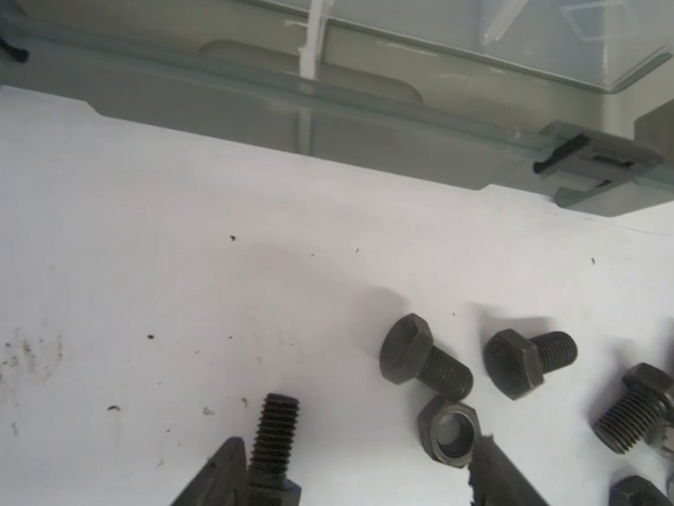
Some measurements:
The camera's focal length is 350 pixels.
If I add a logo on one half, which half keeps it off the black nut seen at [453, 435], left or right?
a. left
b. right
a.
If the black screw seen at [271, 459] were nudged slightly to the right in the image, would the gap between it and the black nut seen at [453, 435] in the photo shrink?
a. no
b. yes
b.
